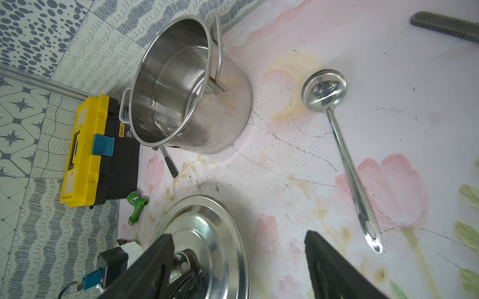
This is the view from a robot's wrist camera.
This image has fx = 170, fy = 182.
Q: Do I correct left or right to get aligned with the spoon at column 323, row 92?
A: Right, I think.
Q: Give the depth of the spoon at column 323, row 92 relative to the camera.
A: Depth: 29.7 centimeters.
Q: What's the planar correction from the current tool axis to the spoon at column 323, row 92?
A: It's 15.0 centimeters to the right and 3.4 centimeters up in the gripper's frame.
